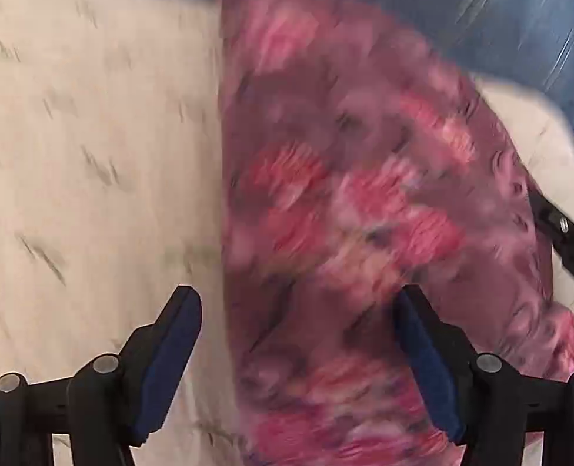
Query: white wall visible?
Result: no
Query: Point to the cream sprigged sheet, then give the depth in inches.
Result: <21, 165>, 5in
